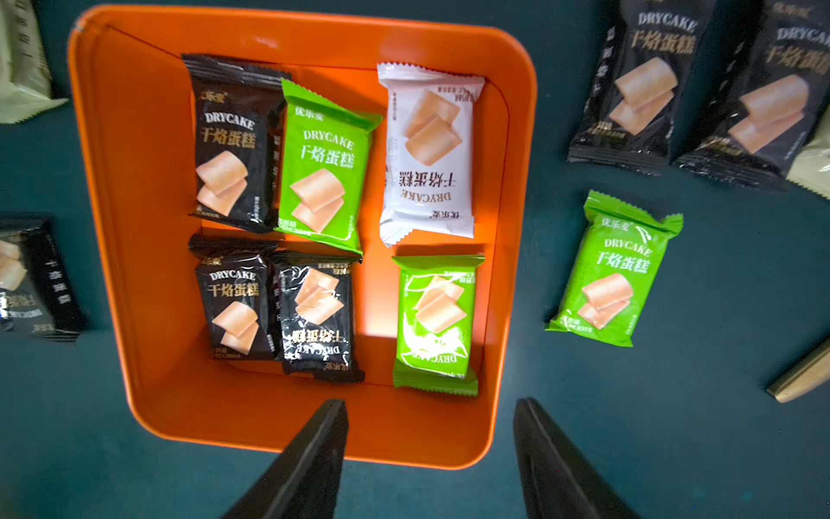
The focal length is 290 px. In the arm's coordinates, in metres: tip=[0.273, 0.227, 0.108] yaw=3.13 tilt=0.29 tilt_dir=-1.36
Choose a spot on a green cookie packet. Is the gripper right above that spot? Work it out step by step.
Green cookie packet: pixel (436, 301)
Going straight down, the gripper lands at: (437, 320)
Error right in the picture ≈ 0.000 m
Error up in the picture ≈ 0.011 m
Picture right, in the arm's axes = (cos(yaw), sin(yaw)) = (cos(3.13), sin(3.13)) = (-1.000, 0.012)
Picture up, in the arm's axes = (-sin(yaw), cos(yaw)) = (-0.012, -1.000)
Move = error right × picture right + error up × picture up = 0.000 × (-1.000, 0.012) + 0.011 × (-0.012, -1.000) = (0.000, -0.011) m
Goal = tip + move = (0.273, 0.227) + (0.000, -0.011) = (0.273, 0.216) m
Length of the move = √(0.000² + (-0.011)²) = 0.011 m
Lined up (within 0.02 m)? 0.011 < 0.02, so yes
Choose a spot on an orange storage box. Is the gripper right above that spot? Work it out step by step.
Orange storage box: pixel (200, 398)
Going straight down, the gripper lands at: (437, 320)
Error right in the picture ≈ -0.142 m
Error up in the picture ≈ -0.044 m
Picture right, in the arm's axes = (cos(yaw), sin(yaw)) = (cos(3.13), sin(3.13)) = (-1.000, 0.012)
Picture up, in the arm's axes = (-sin(yaw), cos(yaw)) = (-0.012, -1.000)
Move = error right × picture right + error up × picture up = -0.142 × (-1.000, 0.012) + (-0.044) × (-0.012, -1.000) = (0.143, 0.042) m
Goal = tip + move = (0.273, 0.227) + (0.143, 0.042) = (0.416, 0.269) m
Length of the move = √(0.143² + 0.042²) = 0.149 m
Lined up (within 0.02 m)? 0.149 ≥ 0.02, so no
